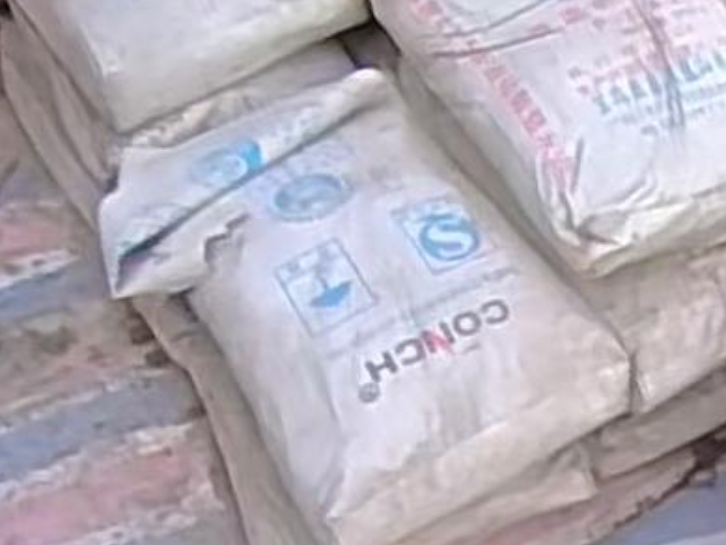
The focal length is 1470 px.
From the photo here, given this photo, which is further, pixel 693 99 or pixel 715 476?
pixel 715 476

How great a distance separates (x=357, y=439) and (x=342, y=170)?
341mm

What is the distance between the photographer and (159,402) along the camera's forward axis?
73.64 inches

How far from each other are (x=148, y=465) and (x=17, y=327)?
0.962ft

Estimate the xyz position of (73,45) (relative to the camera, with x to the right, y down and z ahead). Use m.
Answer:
(-0.357, -0.281, 1.840)

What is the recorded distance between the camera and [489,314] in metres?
1.610

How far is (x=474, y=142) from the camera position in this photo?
5.636 ft

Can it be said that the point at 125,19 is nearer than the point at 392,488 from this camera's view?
No

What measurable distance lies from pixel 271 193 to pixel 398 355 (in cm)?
26.3

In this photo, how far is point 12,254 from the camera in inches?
80.79

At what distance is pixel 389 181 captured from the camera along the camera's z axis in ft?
5.675

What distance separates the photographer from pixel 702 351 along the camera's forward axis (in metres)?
1.641

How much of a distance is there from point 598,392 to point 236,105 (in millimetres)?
604

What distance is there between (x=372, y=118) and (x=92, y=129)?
1.223 ft

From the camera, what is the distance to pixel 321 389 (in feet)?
5.213

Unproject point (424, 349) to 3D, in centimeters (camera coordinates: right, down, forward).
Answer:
(6.7, 8.4, 159.7)

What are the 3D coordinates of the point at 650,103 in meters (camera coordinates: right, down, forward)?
(0.316, -0.186, 1.594)

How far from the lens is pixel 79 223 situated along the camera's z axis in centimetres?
204.2

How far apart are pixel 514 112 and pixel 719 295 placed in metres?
0.316

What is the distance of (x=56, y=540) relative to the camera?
1.743 meters

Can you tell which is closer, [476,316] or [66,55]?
[476,316]
